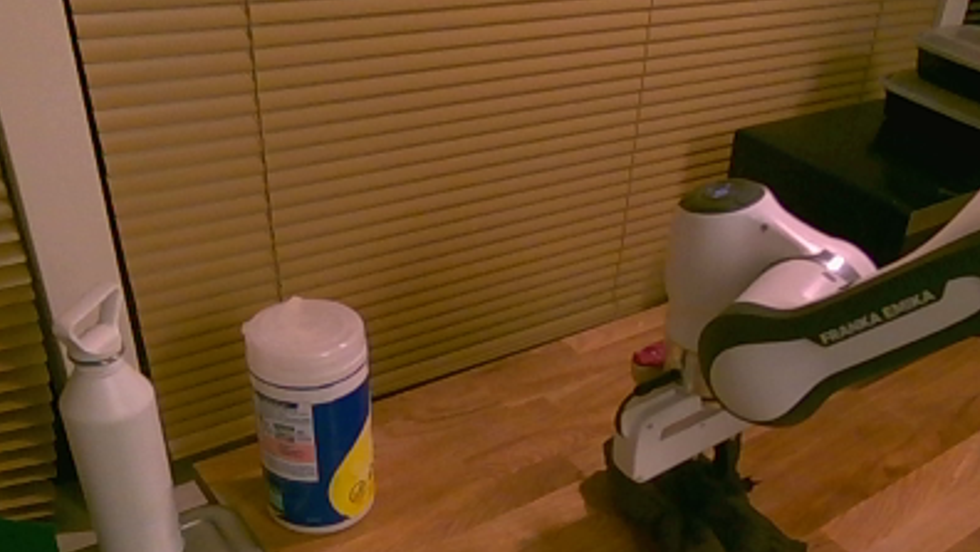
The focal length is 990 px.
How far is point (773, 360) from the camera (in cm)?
68.9
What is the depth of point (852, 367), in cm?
66.8
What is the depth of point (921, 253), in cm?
62.9
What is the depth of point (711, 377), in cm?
72.6
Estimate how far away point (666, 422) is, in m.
0.865
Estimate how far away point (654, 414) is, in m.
0.851
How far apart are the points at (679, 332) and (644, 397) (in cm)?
6.4
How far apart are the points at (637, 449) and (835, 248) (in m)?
0.241
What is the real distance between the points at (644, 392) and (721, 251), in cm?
14.6
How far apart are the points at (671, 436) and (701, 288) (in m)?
0.152
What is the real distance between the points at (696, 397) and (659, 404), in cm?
3.8
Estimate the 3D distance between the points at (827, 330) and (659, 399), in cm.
22.6
